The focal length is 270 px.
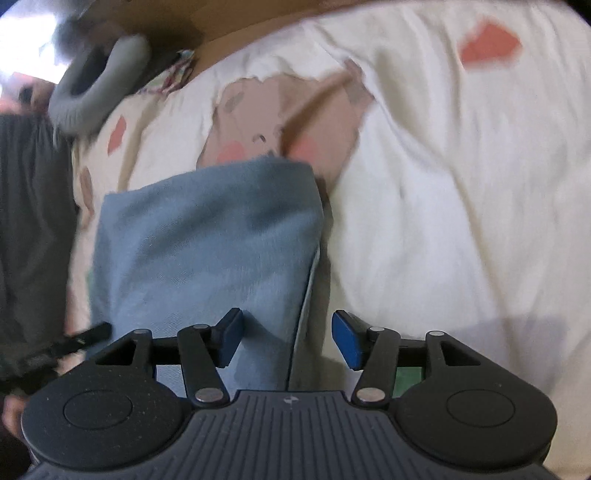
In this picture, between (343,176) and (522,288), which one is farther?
(343,176)

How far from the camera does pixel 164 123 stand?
36.7cm

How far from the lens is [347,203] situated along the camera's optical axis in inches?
7.28

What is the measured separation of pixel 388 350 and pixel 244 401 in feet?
0.151

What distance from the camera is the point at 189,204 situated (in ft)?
0.487

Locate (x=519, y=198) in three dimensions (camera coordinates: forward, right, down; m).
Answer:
(0.123, 0.138, -0.033)

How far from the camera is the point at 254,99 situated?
0.831ft

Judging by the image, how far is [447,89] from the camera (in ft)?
0.507

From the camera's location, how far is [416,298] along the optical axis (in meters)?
0.150

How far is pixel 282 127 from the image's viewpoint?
0.723 ft

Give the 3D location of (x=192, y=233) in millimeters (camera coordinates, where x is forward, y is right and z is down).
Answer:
(152, -56, -11)

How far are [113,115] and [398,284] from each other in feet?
1.835

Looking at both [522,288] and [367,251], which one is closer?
[522,288]

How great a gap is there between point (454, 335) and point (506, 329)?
0.033 metres

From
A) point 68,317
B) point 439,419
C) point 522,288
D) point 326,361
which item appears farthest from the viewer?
point 68,317

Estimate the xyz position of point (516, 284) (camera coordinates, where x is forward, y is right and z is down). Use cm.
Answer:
(11.8, 12.7, 1.8)

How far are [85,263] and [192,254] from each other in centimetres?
47.7

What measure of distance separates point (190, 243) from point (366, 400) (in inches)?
5.10

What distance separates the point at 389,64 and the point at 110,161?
460 millimetres

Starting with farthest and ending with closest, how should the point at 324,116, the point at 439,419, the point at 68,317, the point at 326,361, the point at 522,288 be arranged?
the point at 68,317 → the point at 324,116 → the point at 326,361 → the point at 522,288 → the point at 439,419

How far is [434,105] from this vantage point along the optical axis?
0.521 feet

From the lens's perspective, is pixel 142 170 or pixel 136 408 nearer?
pixel 136 408

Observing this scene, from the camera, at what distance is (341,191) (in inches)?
7.43
